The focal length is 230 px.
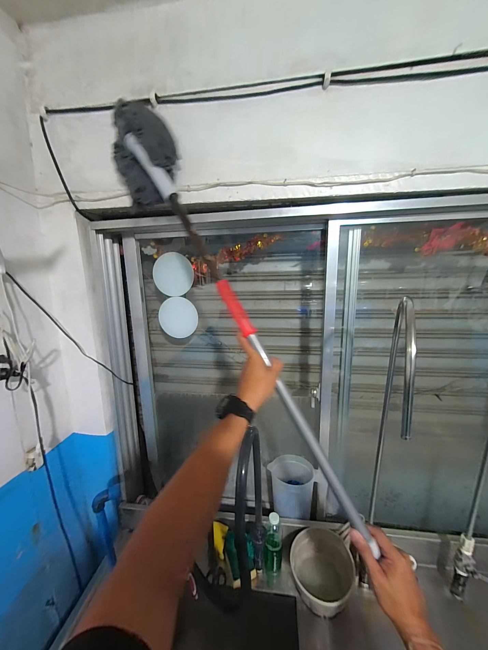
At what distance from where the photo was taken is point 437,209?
2.013ft

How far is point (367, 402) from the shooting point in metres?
0.80

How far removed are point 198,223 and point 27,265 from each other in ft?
1.66

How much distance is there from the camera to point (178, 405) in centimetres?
88.7

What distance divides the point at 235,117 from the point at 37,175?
0.60 metres

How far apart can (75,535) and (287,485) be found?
2.439ft

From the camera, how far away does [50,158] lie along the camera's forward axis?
652 mm

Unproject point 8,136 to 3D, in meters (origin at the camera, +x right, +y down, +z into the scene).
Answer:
(-0.622, -0.498, 0.618)

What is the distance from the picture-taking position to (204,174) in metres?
0.62

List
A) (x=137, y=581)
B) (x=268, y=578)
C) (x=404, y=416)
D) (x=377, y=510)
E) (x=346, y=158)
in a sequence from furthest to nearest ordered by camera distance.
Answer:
(x=377, y=510), (x=268, y=578), (x=346, y=158), (x=404, y=416), (x=137, y=581)

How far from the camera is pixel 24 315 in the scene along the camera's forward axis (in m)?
0.65

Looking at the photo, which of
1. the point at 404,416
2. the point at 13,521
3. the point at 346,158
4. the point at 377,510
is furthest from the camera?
the point at 377,510

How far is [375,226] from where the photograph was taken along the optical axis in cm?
68.7

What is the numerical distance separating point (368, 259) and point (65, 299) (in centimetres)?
106.3

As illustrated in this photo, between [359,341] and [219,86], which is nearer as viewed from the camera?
[219,86]

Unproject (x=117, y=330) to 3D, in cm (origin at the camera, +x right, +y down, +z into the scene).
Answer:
(-45.1, 1.9, 83.3)

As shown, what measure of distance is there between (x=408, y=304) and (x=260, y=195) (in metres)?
0.44

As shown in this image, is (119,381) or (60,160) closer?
(60,160)

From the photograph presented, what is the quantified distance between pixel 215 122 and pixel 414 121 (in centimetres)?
46.6

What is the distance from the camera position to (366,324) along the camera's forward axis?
917 millimetres

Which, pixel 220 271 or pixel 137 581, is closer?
pixel 137 581

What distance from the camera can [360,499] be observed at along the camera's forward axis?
0.80 m

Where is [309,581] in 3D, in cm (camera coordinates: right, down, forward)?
(18.7, 74.1, 67.4)
